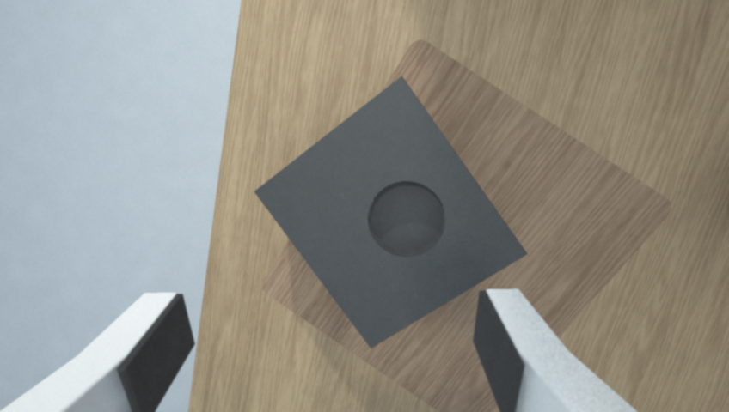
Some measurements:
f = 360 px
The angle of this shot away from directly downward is 12 deg.
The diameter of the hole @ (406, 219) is 5.4 cm.
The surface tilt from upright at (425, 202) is 90 deg.
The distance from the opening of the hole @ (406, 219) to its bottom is 1.6 cm.
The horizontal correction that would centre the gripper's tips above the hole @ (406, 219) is 1.7 cm.
